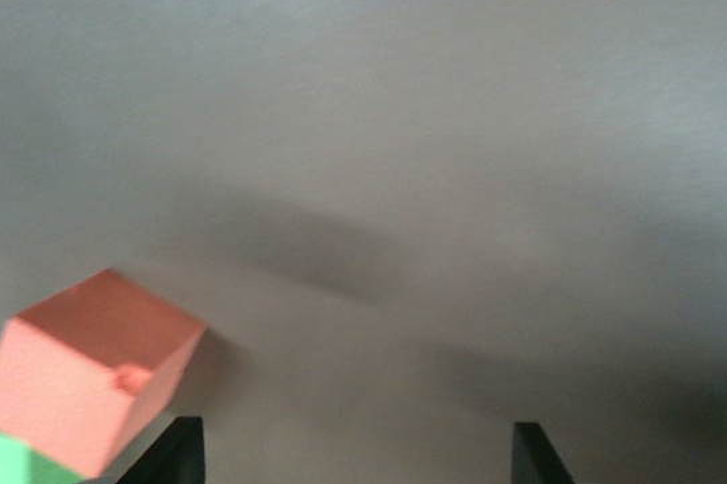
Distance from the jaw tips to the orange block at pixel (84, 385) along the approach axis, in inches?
around 2.1 in
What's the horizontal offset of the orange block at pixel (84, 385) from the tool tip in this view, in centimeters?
left 11.9 cm
